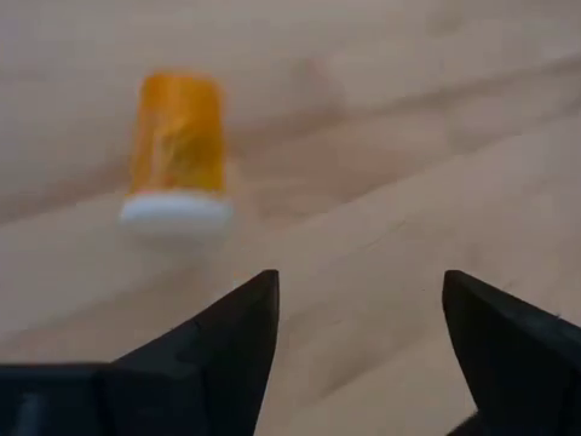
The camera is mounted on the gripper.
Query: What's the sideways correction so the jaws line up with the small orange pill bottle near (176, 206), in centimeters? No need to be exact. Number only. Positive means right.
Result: -7
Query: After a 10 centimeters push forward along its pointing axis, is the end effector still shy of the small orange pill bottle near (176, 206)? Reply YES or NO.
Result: NO
